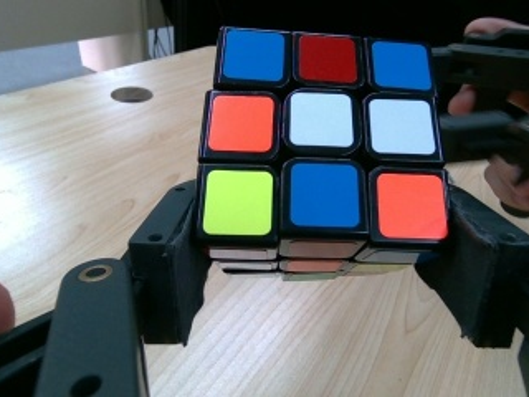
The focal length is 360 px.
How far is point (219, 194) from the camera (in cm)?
7.9
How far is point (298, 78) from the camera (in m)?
0.084
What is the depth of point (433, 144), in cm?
7.7
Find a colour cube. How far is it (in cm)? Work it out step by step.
Pixel: (323, 202)
Opposite edges: (199, 148), (443, 165)
Apparent size = √((443 − 199)² + (165 − 148)²) = 245 px
Physical size ≈ 5.4 cm
Depth = focal length × physical size ÷ apparent size = 360 × 5.4 ÷ 245 = 7.9 cm
